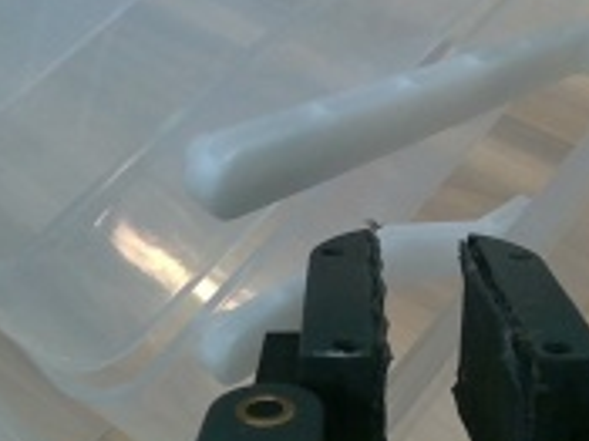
| true distance the spot at (x=122, y=378) to the spot at (x=543, y=371) | 183 mm |
| range the spot at (x=361, y=425) to the spot at (x=445, y=186) | 183 mm |
| depth of the spot at (x=445, y=186) | 251 mm |
| the spot at (x=365, y=398) z-depth | 77 mm |
| excess range of the spot at (x=328, y=223) relative to the spot at (x=543, y=371) | 177 mm |
| farther target (the spot at (x=122, y=378), the spot at (x=361, y=425)) | the spot at (x=122, y=378) |
| estimated depth of the spot at (x=38, y=371) | 241 mm |
| straight-line distance the spot at (x=38, y=371) to the spot at (x=328, y=223) | 105 mm |
